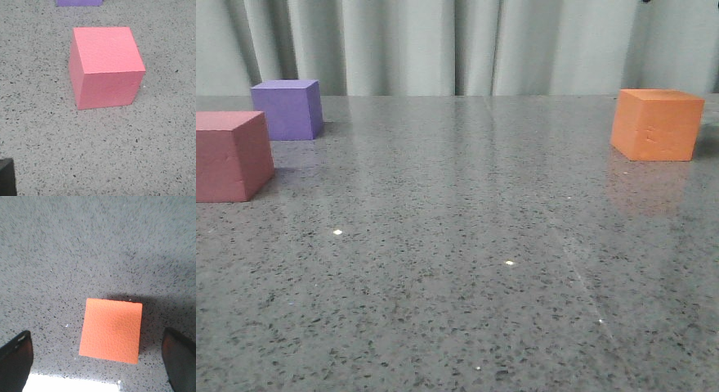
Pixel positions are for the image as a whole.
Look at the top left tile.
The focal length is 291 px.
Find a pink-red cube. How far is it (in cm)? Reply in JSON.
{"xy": [105, 65], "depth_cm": 26.7}
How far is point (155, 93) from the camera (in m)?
0.336
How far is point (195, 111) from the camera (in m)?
0.331
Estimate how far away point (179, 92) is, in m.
0.343
